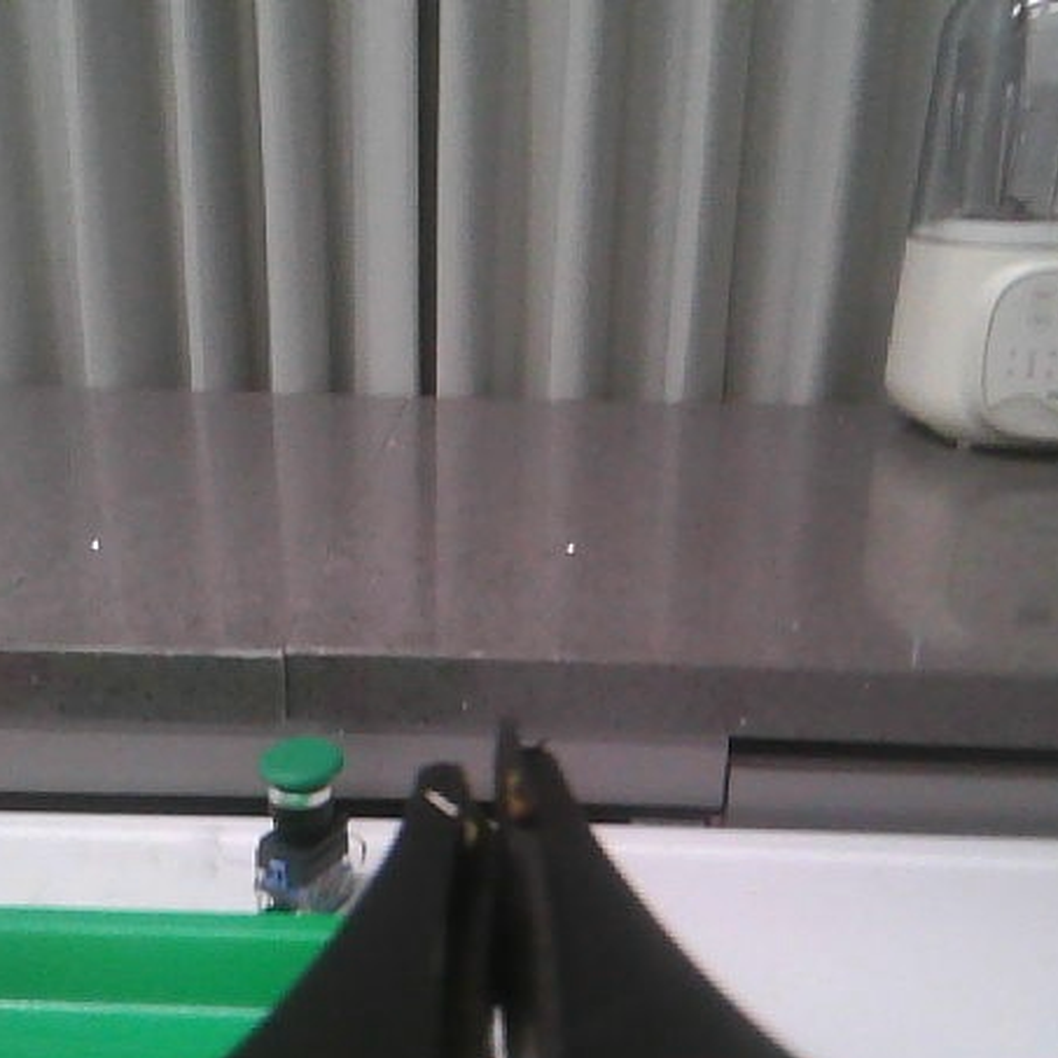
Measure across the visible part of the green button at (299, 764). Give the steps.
Physical size ≈ 3.5 cm
Opposite edges: (260, 764), (342, 764)
Size in pixels = 342 - 260 = 82 px
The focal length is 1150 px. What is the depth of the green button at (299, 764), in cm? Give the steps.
Depth = focal length × physical size / size in pixels = 1150 × 3.5 / 82 = 49.1 cm
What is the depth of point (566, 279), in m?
1.115
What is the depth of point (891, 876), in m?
0.555
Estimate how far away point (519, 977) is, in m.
0.087
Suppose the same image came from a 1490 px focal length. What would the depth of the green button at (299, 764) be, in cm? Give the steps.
Depth = focal length × physical size / size in pixels = 1490 × 3.5 / 82 = 63.6 cm
